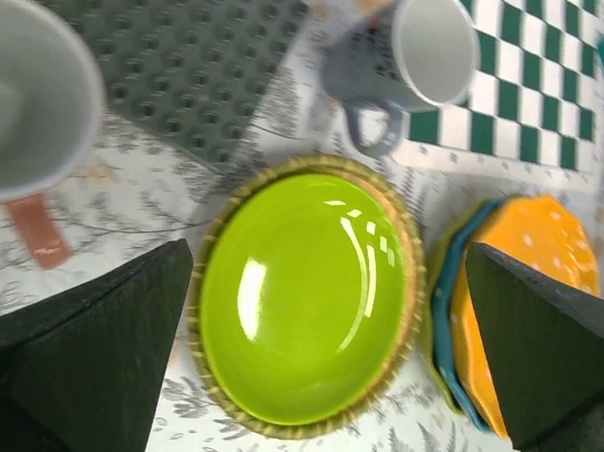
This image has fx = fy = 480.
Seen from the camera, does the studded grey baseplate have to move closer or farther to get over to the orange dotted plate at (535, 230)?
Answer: Farther.
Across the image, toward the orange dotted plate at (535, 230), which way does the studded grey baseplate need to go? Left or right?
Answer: Right.
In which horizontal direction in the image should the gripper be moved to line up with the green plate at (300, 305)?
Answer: Left.
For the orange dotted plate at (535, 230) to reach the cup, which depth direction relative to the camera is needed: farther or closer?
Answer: Closer.
